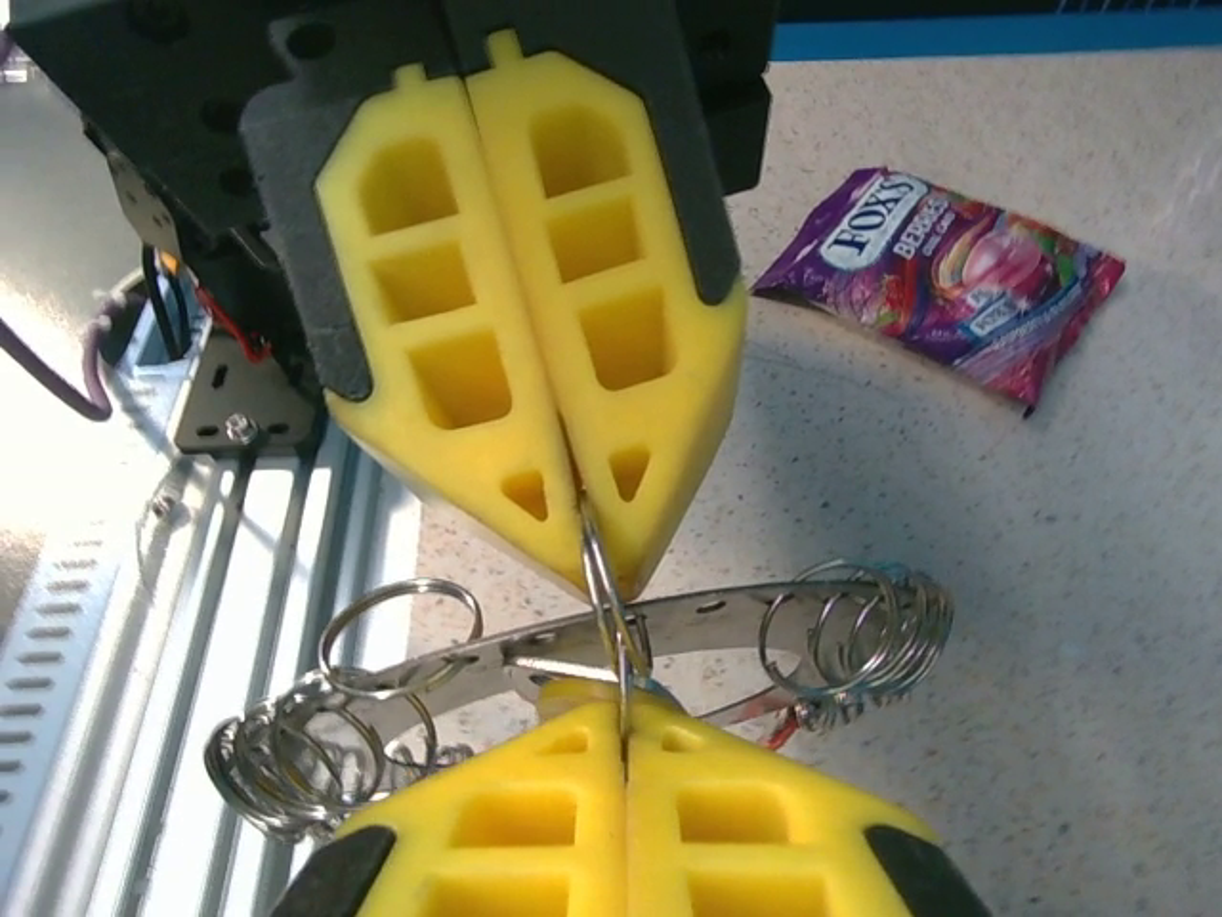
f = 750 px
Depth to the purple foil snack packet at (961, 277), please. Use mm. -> Close to 387 millimeters.
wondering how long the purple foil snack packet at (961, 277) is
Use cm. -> That's around 16.1 centimeters.
